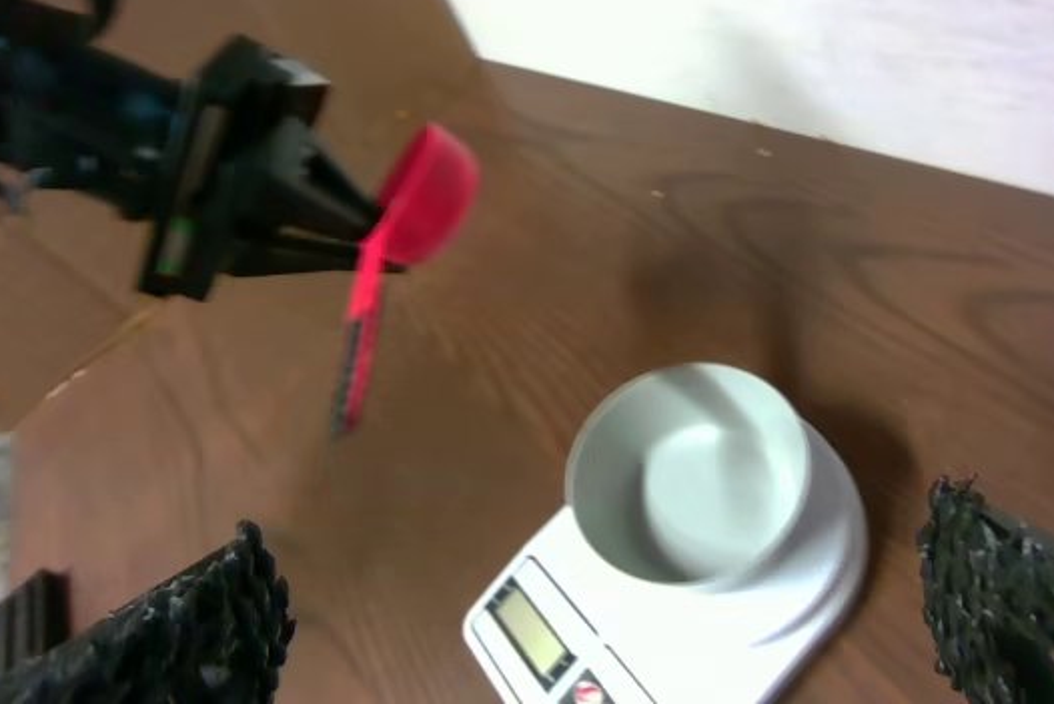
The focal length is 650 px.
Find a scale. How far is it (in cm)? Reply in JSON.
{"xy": [584, 634], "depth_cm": 34.5}
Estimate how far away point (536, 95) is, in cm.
82.2
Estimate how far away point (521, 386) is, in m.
0.510
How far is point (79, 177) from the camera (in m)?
0.233
